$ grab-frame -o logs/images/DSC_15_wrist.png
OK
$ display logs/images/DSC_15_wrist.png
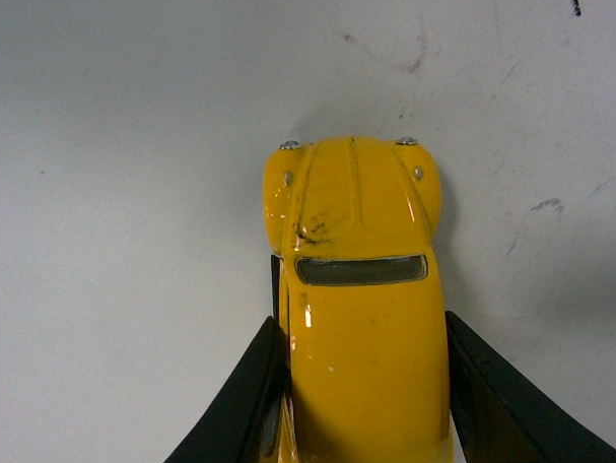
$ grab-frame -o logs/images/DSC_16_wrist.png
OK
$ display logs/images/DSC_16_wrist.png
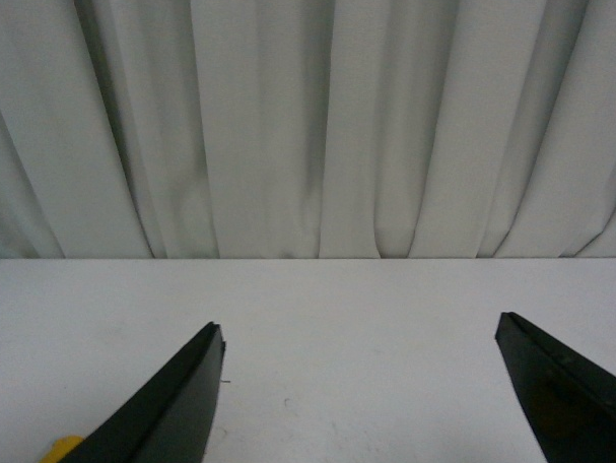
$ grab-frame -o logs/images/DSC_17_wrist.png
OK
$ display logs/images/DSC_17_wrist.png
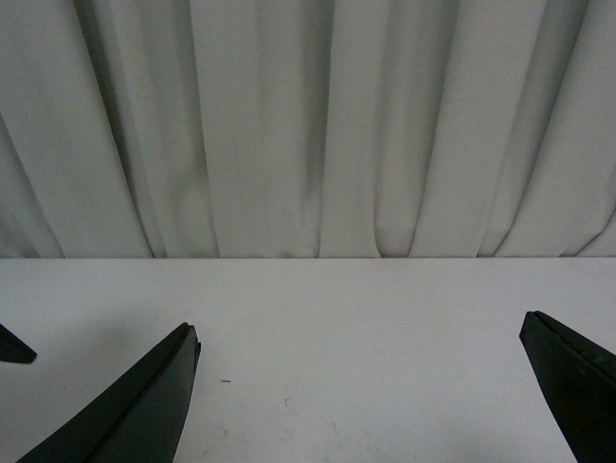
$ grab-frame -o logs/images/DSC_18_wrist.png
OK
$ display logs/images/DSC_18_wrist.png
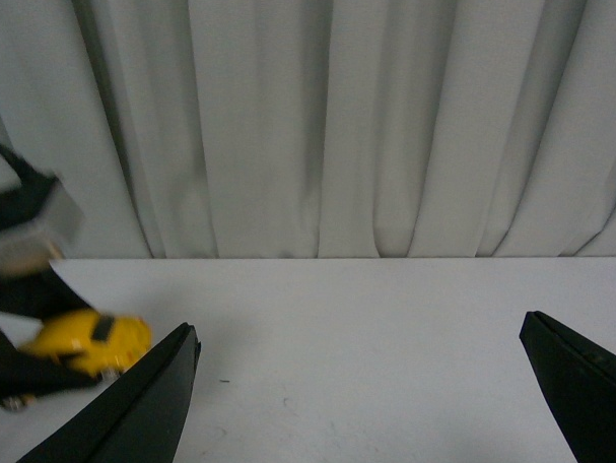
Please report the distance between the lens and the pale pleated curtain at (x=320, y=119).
Around 46.7 centimeters.
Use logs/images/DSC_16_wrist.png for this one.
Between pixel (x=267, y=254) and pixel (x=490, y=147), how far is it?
Somewhere around 32.4 centimeters.
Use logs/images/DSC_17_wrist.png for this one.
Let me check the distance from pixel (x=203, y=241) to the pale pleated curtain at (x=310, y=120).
It comes to 23.5 centimeters.
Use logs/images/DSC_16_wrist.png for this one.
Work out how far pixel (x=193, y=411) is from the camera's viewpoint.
Estimated at 8.0 centimeters.
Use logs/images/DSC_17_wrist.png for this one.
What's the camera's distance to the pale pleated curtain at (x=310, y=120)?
Close to 46.6 centimeters.
